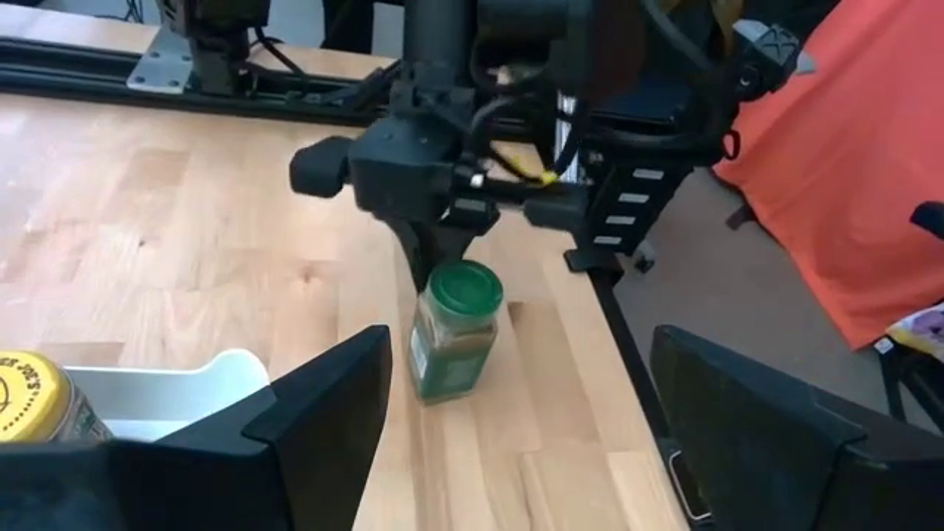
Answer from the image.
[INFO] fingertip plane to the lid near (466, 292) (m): 0.16
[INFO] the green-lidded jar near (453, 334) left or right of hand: left
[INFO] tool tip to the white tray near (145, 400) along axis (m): 0.13
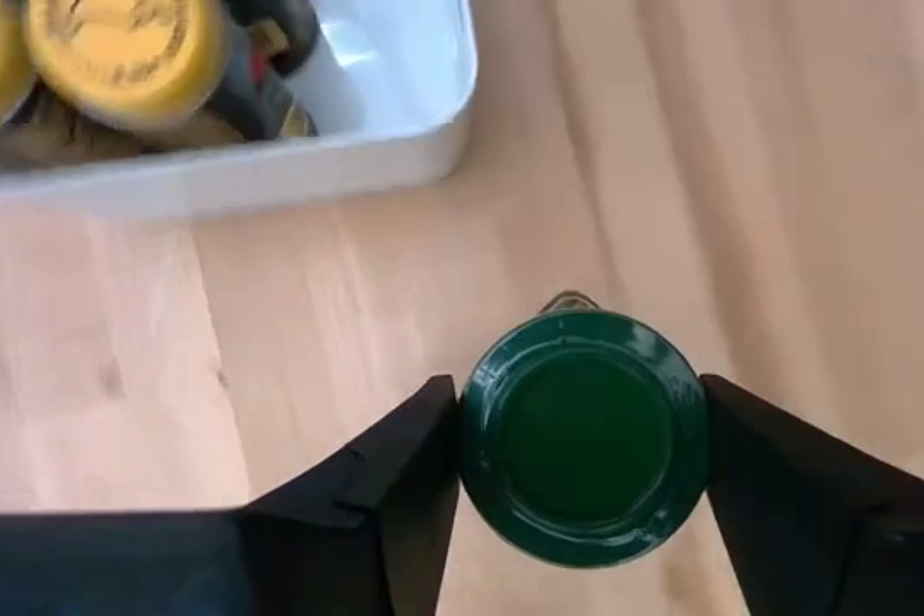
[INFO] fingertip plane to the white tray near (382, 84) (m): 0.19
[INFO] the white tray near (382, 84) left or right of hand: left
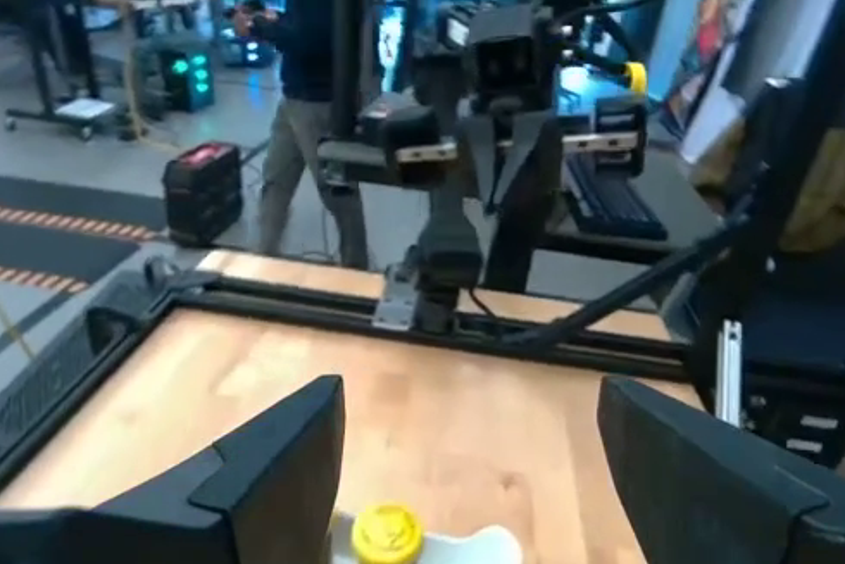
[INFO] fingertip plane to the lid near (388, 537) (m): 0.21
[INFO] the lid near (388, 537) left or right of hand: left
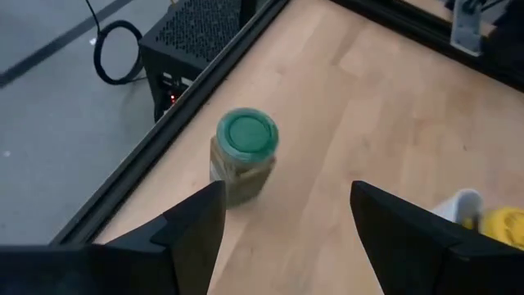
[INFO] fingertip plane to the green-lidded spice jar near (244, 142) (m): 0.08
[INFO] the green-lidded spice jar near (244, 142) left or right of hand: left
